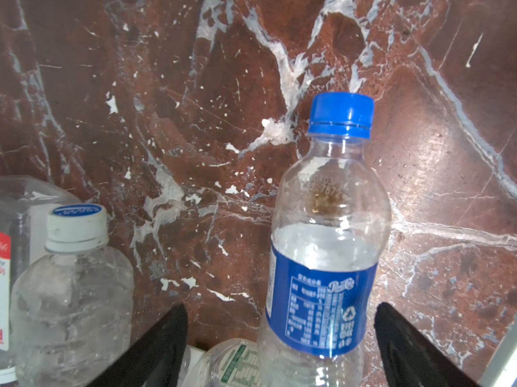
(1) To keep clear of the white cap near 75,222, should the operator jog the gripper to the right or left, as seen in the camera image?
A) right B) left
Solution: A)
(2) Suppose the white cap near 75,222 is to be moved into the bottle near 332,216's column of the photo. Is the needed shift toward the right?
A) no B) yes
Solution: B)
